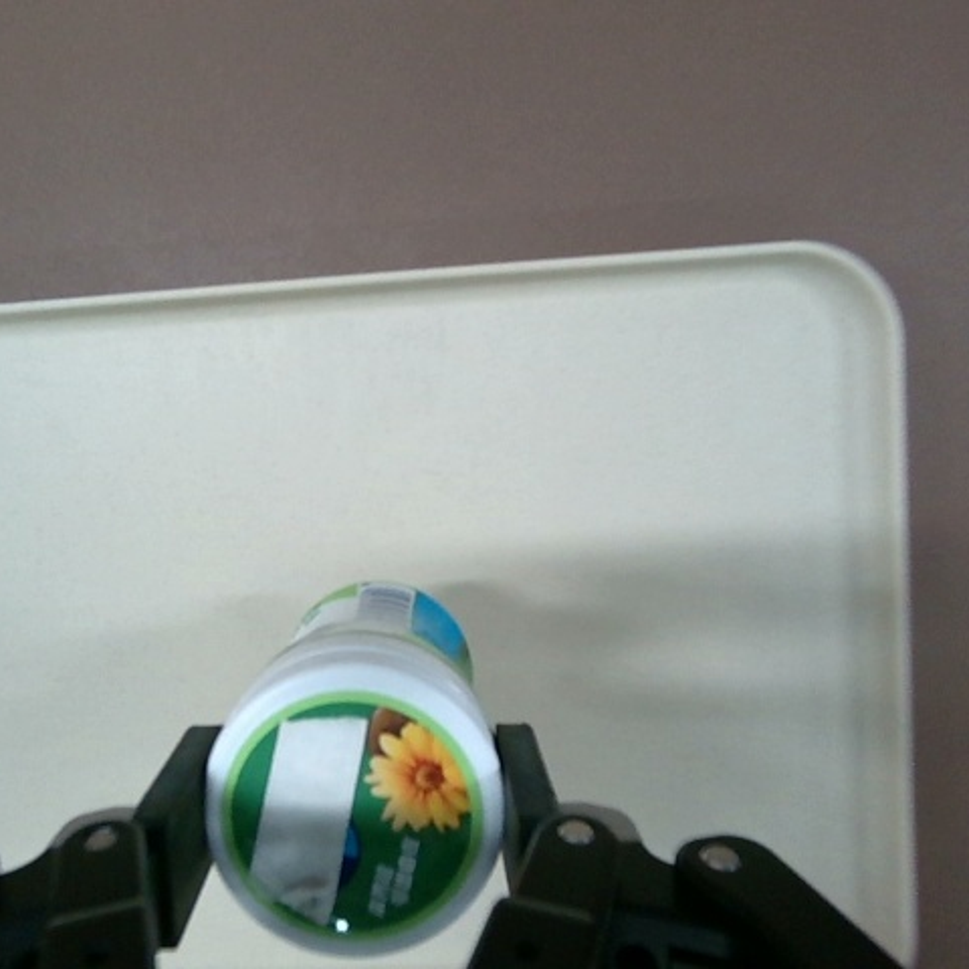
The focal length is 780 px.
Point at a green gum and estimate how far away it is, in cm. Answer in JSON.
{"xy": [356, 810], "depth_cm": 13.0}
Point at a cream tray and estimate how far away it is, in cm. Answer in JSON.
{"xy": [59, 485], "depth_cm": 28.8}
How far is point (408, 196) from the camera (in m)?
0.273
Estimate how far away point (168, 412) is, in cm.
28.3
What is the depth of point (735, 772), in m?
0.276
